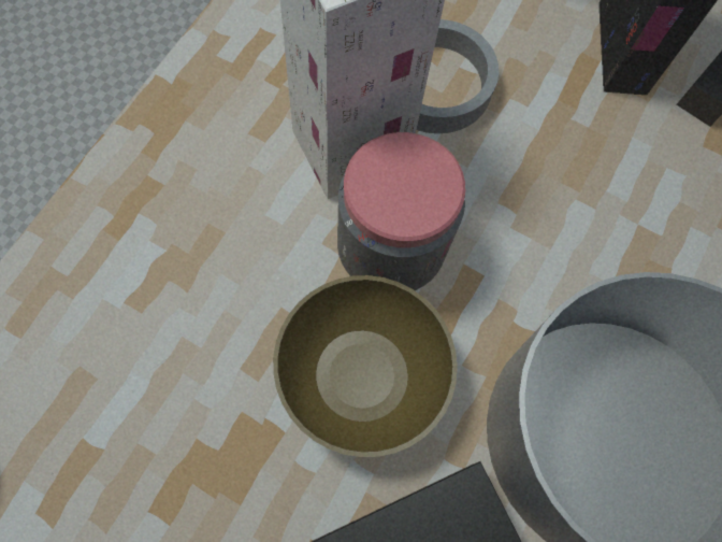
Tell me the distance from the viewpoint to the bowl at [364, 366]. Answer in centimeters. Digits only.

47.5

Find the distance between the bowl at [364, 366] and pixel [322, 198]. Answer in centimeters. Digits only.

13.6

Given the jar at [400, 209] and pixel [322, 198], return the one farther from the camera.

pixel [322, 198]

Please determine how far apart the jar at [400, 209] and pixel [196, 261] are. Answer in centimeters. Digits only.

17.6

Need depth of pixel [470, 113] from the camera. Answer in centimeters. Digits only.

53.1

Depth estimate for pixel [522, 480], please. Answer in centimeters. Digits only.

39.6

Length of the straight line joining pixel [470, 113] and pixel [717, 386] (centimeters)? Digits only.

26.1

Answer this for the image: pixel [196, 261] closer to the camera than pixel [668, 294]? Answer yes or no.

no

